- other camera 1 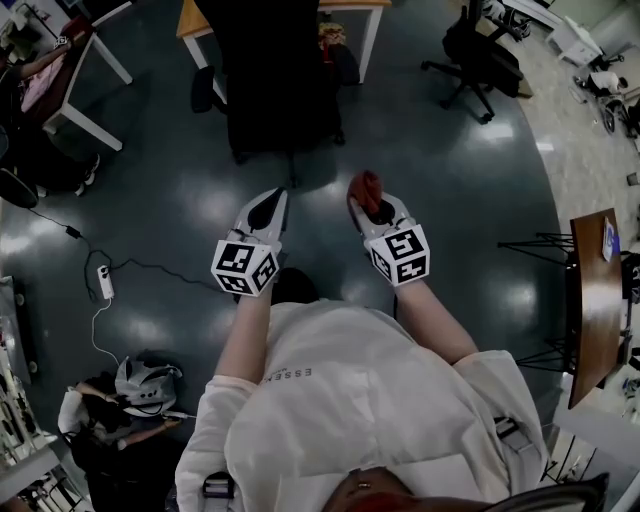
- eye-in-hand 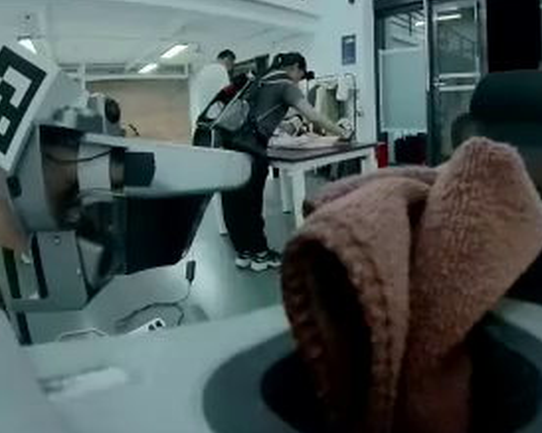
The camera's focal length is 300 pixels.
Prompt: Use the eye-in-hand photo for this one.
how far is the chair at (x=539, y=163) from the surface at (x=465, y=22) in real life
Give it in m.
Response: About 3.20 m.

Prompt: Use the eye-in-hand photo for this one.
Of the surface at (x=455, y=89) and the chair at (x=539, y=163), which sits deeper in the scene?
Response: The surface at (x=455, y=89).

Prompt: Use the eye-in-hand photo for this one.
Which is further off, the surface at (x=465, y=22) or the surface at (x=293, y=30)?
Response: The surface at (x=293, y=30).

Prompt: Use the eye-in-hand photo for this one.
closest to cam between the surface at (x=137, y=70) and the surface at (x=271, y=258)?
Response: The surface at (x=271, y=258).

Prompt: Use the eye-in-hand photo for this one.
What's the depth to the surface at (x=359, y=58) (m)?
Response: About 3.65 m.

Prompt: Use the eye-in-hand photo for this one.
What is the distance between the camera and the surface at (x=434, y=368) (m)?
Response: About 0.06 m.

